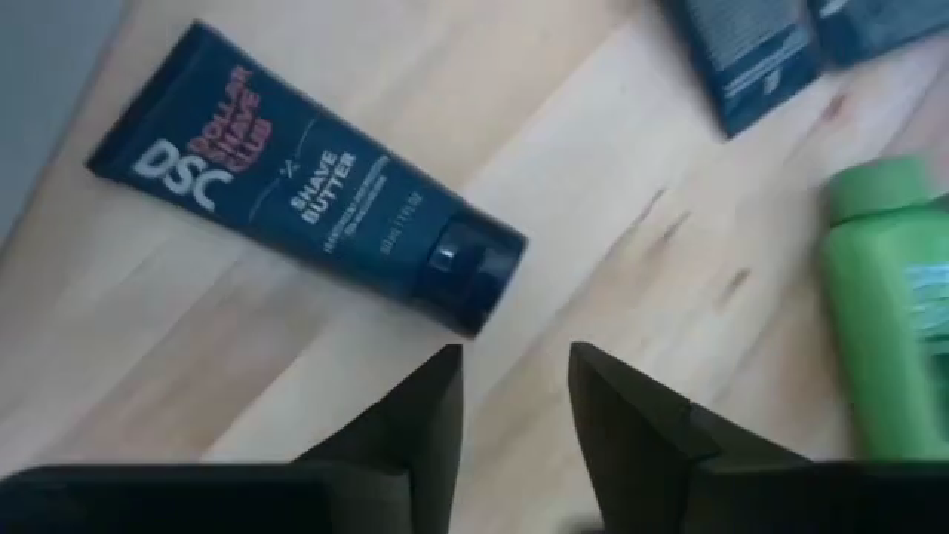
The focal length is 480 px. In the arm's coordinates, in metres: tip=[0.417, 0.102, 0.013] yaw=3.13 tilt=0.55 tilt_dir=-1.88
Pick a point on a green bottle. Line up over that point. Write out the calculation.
Green bottle: at (887, 239)
Spot straight below the gripper: (500, 354)
Error right in the picture ~ 0.107 m
Error up in the picture ~ 0.031 m
Picture right, in the arm's axes = (cos(yaw), sin(yaw)) = (cos(3.13), sin(3.13)) = (-1.000, 0.012)
Picture up, in the arm's axes = (-sin(yaw), cos(yaw)) = (-0.012, -1.000)
Move = error right * picture right + error up * picture up = 0.107 * (-1.000, 0.012) + 0.031 * (-0.012, -1.000) = (-0.107, -0.030) m
Target = tip + move = (0.417, 0.102) + (-0.107, -0.030) = (0.310, 0.072) m
Length of the move = sqrt((-0.107)**2 + (-0.030)**2) = 0.111 m
Lined up before moving (within 0.02 m)? 0.111 >= 0.02, so no
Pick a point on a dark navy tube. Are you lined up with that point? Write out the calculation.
Dark navy tube: at (223, 141)
Spot straight below the gripper: (500, 354)
Error right in the picture ~ -0.071 m
Error up in the picture ~ 0.049 m
Picture right, in the arm's axes = (cos(yaw), sin(yaw)) = (cos(3.13), sin(3.13)) = (-1.000, 0.012)
Picture up, in the arm's axes = (-sin(yaw), cos(yaw)) = (-0.012, -1.000)
Move = error right * picture right + error up * picture up = -0.071 * (-1.000, 0.012) + 0.049 * (-0.012, -1.000) = (0.070, -0.050) m
Target = tip + move = (0.417, 0.102) + (0.070, -0.050) = (0.487, 0.052) m
Length of the move = sqrt(0.070**2 + (-0.050)**2) = 0.086 m
Lined up (within 0.02 m)? 0.086 >= 0.02, so no
